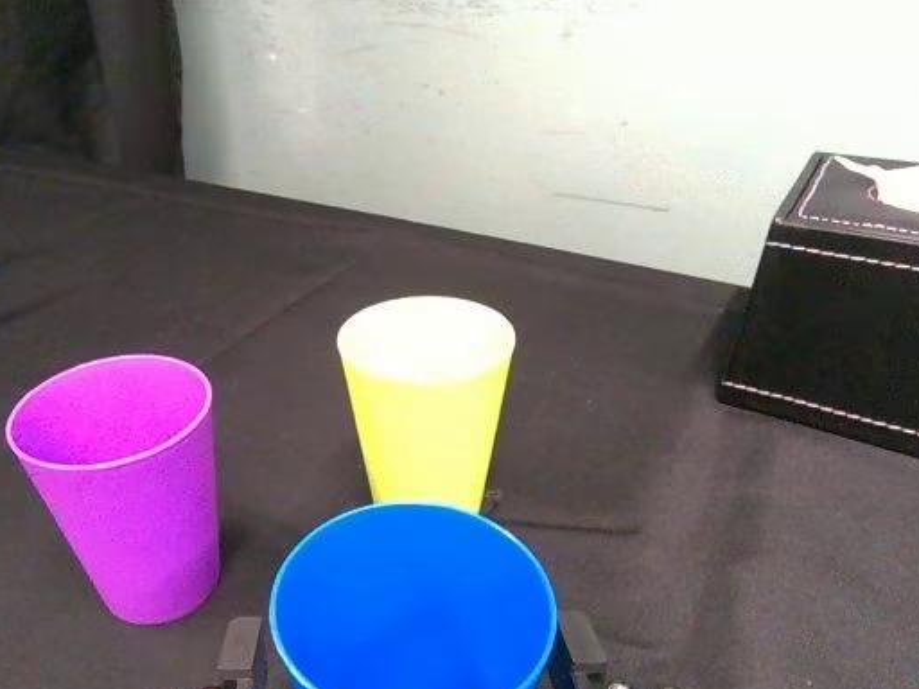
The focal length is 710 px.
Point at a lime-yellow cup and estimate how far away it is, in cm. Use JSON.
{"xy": [426, 402], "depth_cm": 23.4}
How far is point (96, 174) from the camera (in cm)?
72.1
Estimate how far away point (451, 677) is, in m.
0.193
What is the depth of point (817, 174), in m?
0.348
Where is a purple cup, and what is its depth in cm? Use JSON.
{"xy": [124, 481], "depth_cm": 20.5}
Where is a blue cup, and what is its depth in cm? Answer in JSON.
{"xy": [413, 582], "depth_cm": 18.4}
